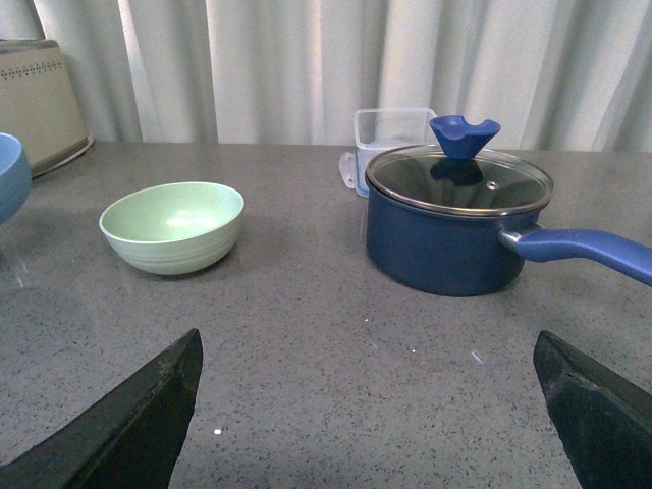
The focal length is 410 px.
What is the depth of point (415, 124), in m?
0.732
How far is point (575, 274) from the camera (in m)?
0.402
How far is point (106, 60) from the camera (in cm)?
73.4
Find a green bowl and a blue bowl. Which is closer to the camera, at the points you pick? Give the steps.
Green bowl: pixel (173, 228), depth: about 45.4 cm
Blue bowl: pixel (14, 165), depth: about 34.8 cm
Depths: 34.8 < 45.4
Answer: blue bowl
